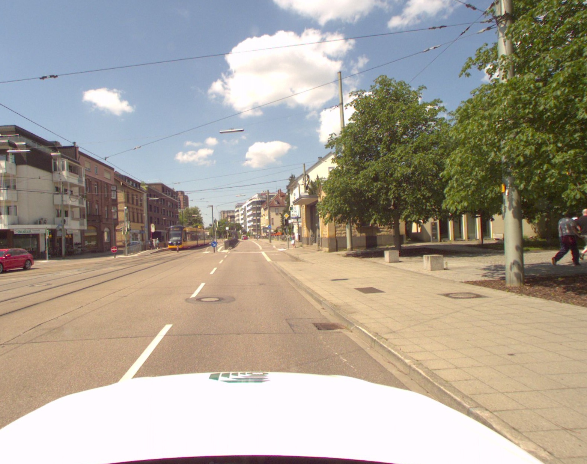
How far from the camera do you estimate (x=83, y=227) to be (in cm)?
4409

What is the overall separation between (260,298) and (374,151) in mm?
14437

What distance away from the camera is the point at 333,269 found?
1528cm

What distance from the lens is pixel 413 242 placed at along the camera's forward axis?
28.7m

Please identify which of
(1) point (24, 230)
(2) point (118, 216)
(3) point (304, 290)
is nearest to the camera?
(3) point (304, 290)

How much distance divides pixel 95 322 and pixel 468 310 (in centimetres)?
675

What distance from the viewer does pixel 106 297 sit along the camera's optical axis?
9.47 meters

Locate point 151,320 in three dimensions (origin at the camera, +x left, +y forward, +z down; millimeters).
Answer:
(2708, 6522, 1658)

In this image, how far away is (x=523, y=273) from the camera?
11.8 metres

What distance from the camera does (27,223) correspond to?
34499mm

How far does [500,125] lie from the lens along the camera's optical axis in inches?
350

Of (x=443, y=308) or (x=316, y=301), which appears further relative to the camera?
(x=316, y=301)

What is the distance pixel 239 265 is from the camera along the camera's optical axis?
1893 cm

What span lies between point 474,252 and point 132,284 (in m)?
16.9

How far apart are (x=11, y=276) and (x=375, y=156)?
20.4 meters

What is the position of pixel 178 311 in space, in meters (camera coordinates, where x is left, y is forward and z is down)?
(2.46, 7.43, 1.67)

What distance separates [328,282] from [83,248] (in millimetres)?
45446

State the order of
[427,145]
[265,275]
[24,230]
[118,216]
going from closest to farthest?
[265,275]
[427,145]
[24,230]
[118,216]

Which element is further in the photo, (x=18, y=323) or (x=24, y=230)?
(x=24, y=230)

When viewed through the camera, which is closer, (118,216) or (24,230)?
(24,230)

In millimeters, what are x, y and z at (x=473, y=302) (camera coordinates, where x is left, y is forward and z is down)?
(-3268, 7461, 1303)

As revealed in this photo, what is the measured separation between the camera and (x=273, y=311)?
7503 millimetres

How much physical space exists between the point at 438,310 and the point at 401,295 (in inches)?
64.8
